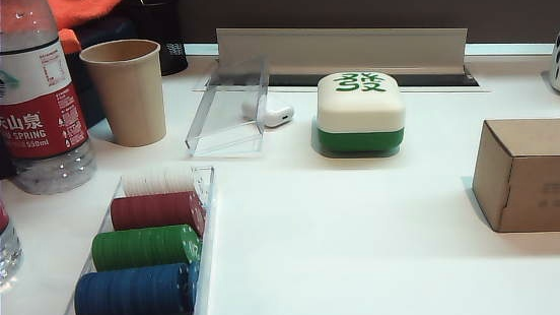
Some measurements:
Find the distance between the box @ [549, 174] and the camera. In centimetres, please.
Approximately 33.4 centimetres.

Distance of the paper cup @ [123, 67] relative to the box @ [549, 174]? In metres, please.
Just about 0.377 metres.

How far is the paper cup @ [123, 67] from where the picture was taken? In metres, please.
Roughly 0.431 metres.

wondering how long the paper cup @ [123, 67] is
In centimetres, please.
10.7 centimetres, roughly.

